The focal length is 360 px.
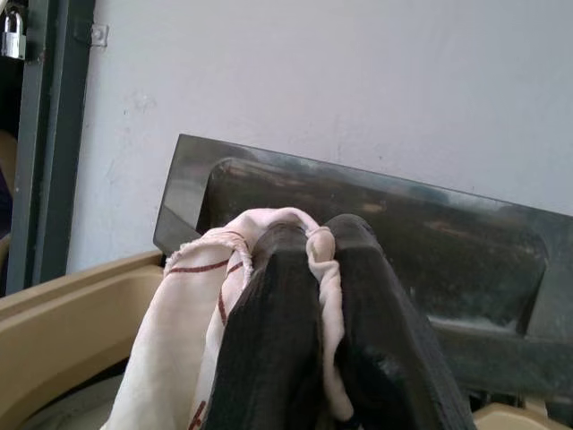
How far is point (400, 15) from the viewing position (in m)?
0.49

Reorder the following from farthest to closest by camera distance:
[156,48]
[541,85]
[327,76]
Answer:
[156,48] > [327,76] > [541,85]

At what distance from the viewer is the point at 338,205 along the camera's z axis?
0.36 metres

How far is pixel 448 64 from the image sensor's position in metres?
0.48

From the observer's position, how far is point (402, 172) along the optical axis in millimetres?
505

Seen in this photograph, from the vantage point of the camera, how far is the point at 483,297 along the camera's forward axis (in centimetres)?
31.2

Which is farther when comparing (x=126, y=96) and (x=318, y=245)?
(x=126, y=96)

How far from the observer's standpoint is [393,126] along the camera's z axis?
505 millimetres

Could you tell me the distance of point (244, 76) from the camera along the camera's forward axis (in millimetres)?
575

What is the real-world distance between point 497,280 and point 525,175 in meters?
0.22

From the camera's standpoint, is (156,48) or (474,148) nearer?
(474,148)

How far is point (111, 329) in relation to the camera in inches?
14.80

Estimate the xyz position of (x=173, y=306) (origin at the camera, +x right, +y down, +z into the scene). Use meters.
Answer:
(-0.028, 0.024, 0.089)

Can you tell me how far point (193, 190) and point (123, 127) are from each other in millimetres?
340

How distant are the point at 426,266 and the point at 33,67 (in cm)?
70.9

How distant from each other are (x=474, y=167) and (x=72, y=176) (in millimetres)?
691

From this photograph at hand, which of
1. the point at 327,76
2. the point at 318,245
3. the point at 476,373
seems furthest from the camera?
the point at 327,76

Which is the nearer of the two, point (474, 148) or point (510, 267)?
point (510, 267)

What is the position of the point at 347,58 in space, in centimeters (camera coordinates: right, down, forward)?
(8.5, -21.7, 52.1)

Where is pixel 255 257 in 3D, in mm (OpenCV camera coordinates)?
(-7, 10, 80)

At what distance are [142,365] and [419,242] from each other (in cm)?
29.4

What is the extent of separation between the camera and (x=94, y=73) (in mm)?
667

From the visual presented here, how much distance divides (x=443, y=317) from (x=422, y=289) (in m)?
0.03
